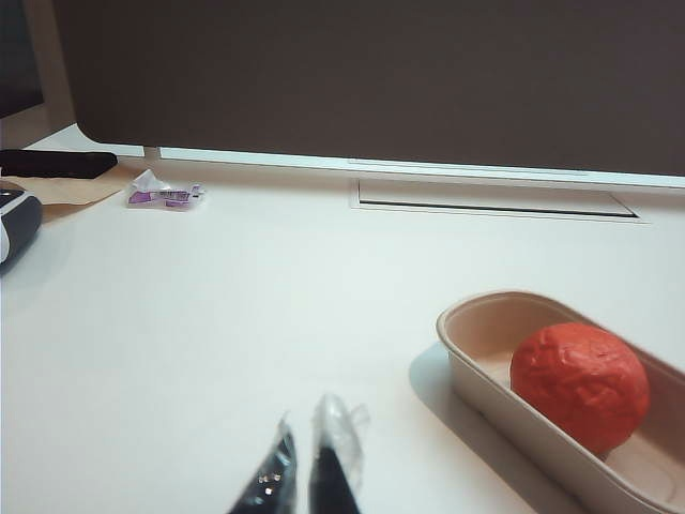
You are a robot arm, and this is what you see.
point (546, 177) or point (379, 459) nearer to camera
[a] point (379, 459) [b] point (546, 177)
a
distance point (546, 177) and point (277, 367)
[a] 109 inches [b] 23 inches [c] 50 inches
b
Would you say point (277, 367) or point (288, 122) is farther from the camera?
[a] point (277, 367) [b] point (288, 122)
b
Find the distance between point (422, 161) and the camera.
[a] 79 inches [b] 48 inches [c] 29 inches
c
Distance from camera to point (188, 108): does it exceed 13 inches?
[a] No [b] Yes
b
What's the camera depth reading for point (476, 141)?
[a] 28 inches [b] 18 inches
a
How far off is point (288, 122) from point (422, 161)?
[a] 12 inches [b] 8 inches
b
